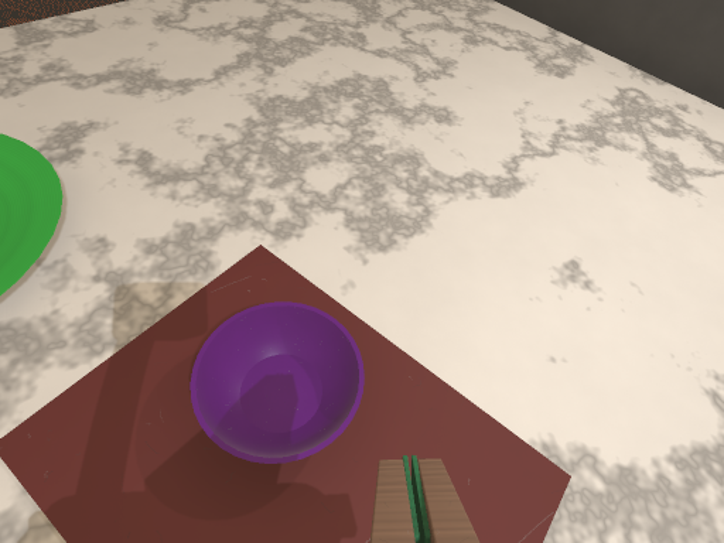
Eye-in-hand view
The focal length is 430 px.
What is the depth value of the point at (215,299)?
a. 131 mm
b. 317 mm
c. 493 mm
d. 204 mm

b

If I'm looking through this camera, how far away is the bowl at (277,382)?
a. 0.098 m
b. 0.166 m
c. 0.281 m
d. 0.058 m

c

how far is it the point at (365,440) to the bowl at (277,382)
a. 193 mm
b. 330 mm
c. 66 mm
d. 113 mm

c

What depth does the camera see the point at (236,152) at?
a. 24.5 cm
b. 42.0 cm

b

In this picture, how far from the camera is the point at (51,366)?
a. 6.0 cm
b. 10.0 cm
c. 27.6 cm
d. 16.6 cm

c

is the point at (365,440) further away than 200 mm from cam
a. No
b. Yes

b

